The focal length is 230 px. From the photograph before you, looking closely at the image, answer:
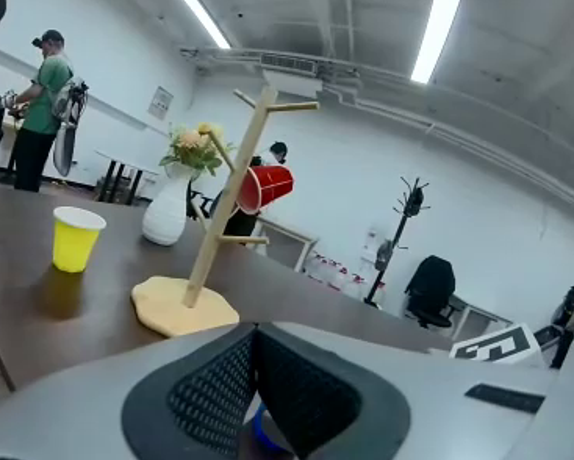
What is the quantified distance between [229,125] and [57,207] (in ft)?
13.078

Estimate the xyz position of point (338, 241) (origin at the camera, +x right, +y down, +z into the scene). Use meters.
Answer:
(0.741, 0.172, 3.418)

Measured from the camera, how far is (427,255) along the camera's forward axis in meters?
3.134

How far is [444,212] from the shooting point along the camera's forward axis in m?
3.102

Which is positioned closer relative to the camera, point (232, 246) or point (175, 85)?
point (232, 246)

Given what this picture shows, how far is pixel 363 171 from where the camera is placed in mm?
3383

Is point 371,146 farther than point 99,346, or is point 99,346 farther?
point 371,146

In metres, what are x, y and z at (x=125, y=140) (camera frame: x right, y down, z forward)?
(-2.717, -1.508, 3.267)

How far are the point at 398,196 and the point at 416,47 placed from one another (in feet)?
6.593

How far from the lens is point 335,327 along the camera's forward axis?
0.484 m

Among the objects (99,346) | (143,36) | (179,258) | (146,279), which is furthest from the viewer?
(143,36)

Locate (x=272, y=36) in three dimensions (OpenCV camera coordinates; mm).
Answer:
(-128, -2930, 2928)

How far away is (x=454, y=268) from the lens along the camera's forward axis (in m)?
3.043

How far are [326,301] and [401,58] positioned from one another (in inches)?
141.21

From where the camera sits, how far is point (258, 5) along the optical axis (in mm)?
2328

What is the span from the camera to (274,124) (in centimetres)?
372.7

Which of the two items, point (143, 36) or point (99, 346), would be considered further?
point (143, 36)

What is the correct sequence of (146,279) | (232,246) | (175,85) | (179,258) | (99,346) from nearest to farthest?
1. (99,346)
2. (146,279)
3. (179,258)
4. (232,246)
5. (175,85)

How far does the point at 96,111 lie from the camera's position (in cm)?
256.0

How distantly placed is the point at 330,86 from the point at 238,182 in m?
3.430

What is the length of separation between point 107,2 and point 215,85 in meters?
2.446

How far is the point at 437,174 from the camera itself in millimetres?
3139

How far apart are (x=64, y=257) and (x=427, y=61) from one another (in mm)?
2812
